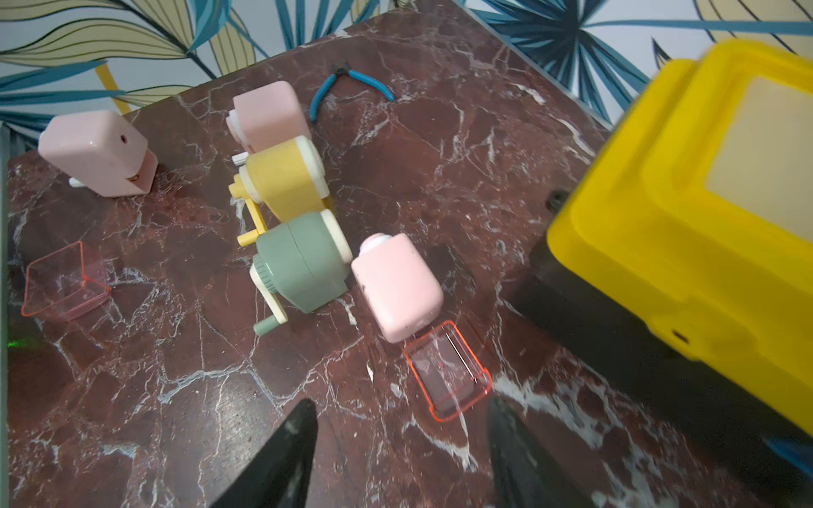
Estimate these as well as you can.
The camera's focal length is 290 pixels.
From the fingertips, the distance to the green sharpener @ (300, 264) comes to 16 cm.
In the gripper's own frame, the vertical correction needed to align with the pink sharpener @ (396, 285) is 3 cm down.
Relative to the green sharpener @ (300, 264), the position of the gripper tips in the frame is lower.
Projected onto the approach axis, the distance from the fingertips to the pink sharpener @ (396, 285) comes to 12 cm.
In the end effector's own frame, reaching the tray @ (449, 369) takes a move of 4 cm right, 12 cm down and 13 cm forward.
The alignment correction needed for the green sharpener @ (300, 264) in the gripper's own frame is 8 cm left and 2 cm down.
